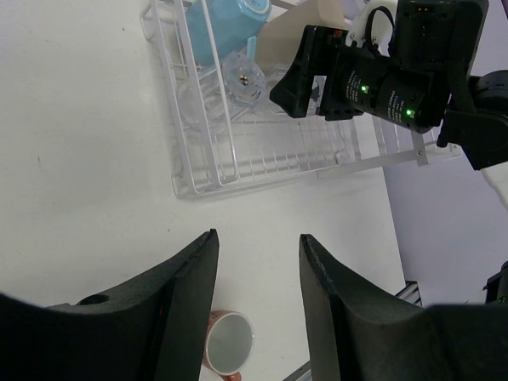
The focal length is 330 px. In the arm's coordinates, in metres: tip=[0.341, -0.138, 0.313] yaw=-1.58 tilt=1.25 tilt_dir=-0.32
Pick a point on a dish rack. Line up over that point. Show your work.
Dish rack: pixel (259, 149)
Where the gripper would land: (82, 262)
Gap right in the picture: about 0.247 m
Gap up in the picture: about 0.203 m
Picture right, in the arm's axes = (cos(yaw), sin(yaw)) = (cos(-1.58), sin(-1.58)) = (-0.009, -1.000)
Picture up, in the arm's axes = (-sin(yaw), cos(yaw)) = (1.000, -0.009)
Move = gap right * picture right + gap up * picture up = 0.247 * (-0.009, -1.000) + 0.203 * (1.000, -0.009) = (0.201, -0.249) m
Goal = tip + move = (0.341, -0.138) + (0.201, -0.249) = (0.542, -0.387) m
Length of the move = sqrt(0.201^2 + (-0.249)^2) = 0.320 m
Already lined up (within 0.02 m)? 0.320 >= 0.02, so no
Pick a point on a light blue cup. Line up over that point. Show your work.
Light blue cup: pixel (239, 15)
Where the gripper would land: (82, 262)
Gap right in the picture: about 0.085 m
Gap up in the picture: about 0.273 m
Picture right, in the arm's axes = (cos(yaw), sin(yaw)) = (cos(-1.58), sin(-1.58)) = (-0.009, -1.000)
Picture up, in the arm's axes = (-sin(yaw), cos(yaw)) = (1.000, -0.009)
Move = gap right * picture right + gap up * picture up = 0.085 * (-0.009, -1.000) + 0.273 * (1.000, -0.009) = (0.272, -0.087) m
Goal = tip + move = (0.341, -0.138) + (0.272, -0.087) = (0.613, -0.225) m
Length of the move = sqrt(0.272^2 + (-0.087)^2) = 0.286 m
Already lined up (within 0.02 m)? 0.286 >= 0.02, so no
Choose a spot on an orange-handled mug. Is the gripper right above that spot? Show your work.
Orange-handled mug: pixel (230, 336)
Where the gripper would land: (82, 262)
Gap right in the picture: about 0.167 m
Gap up in the picture: about -0.085 m
Picture right, in the arm's axes = (cos(yaw), sin(yaw)) = (cos(-1.58), sin(-1.58)) = (-0.009, -1.000)
Picture up, in the arm's axes = (-sin(yaw), cos(yaw)) = (1.000, -0.009)
Move = gap right * picture right + gap up * picture up = 0.167 * (-0.009, -1.000) + (-0.085) * (1.000, -0.009) = (-0.087, -0.166) m
Goal = tip + move = (0.341, -0.138) + (-0.087, -0.166) = (0.254, -0.304) m
Length of the move = sqrt((-0.087)^2 + (-0.166)^2) = 0.187 m
Lined up (within 0.02 m)? 0.187 >= 0.02, so no
